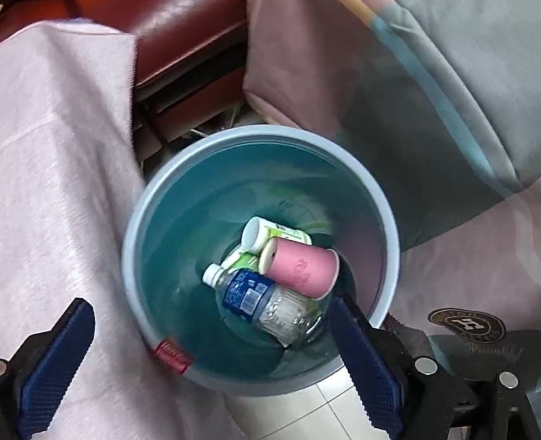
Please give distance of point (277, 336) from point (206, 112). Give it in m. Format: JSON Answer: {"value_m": 0.470}
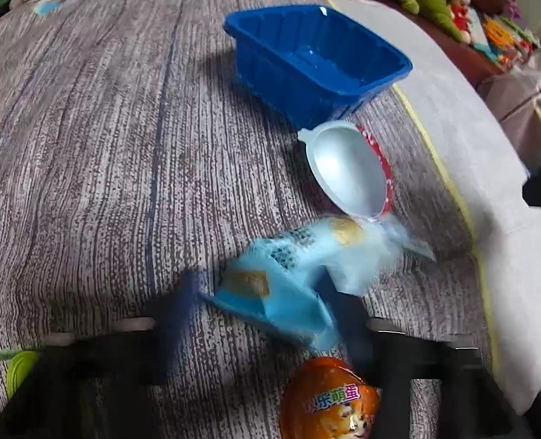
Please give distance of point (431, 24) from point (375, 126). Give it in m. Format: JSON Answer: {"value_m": 0.912}
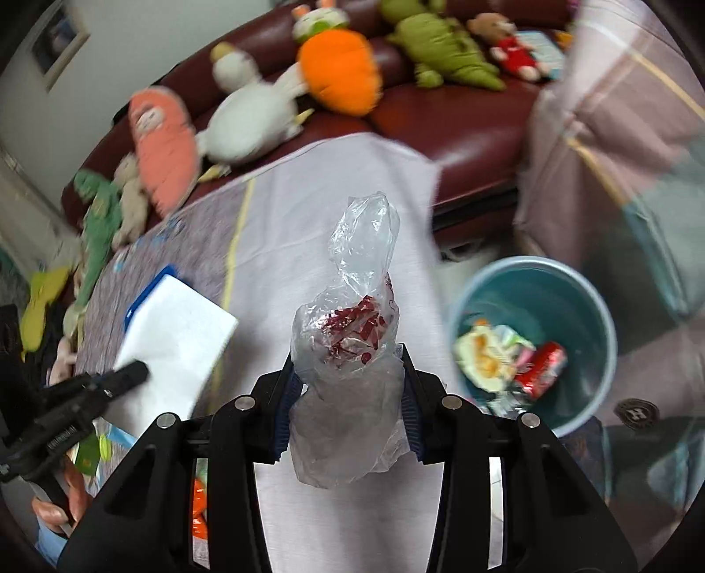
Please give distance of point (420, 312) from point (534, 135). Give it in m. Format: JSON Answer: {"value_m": 0.379}
